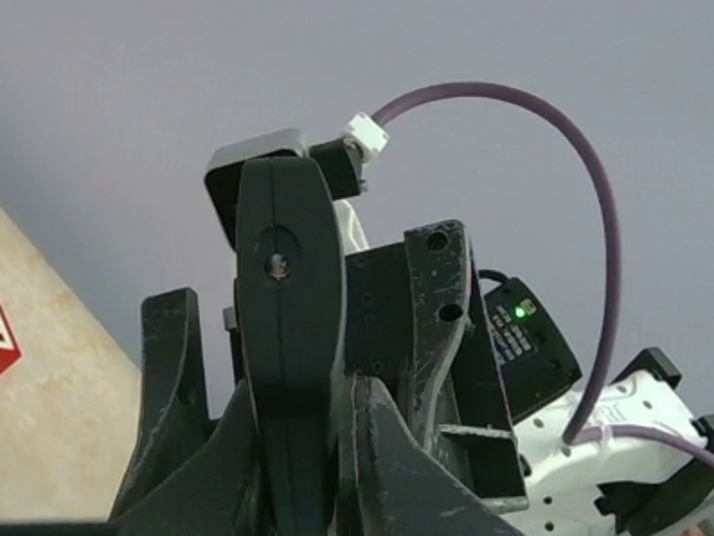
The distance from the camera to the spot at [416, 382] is 23.5 centimetres.
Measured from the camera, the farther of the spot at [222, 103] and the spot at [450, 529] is the spot at [222, 103].
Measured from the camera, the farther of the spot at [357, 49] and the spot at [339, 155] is the spot at [357, 49].
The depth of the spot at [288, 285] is 10.0 centimetres.
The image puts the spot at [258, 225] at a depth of 10.0 centimetres.
